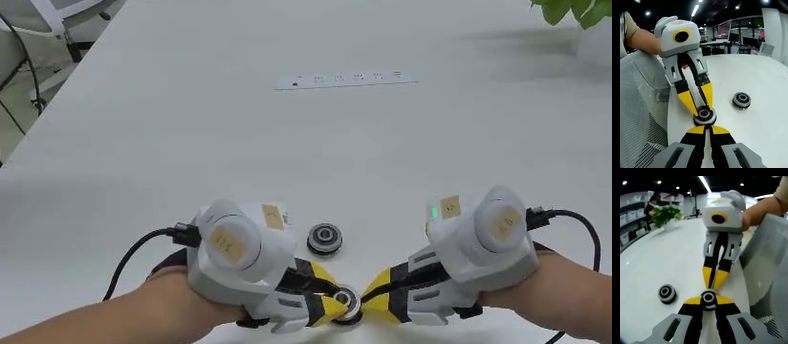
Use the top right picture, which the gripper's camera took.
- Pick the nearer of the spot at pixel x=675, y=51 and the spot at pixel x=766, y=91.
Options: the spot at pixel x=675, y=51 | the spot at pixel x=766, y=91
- the spot at pixel x=675, y=51
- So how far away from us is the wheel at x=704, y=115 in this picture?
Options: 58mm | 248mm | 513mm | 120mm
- 120mm
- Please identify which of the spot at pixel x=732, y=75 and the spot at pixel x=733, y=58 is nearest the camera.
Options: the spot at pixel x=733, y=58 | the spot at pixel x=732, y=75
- the spot at pixel x=732, y=75
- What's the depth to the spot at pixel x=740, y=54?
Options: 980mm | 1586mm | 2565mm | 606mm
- 606mm
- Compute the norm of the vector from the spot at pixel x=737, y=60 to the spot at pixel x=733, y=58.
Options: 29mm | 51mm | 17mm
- 51mm
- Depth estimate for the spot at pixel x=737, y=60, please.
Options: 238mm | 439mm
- 439mm
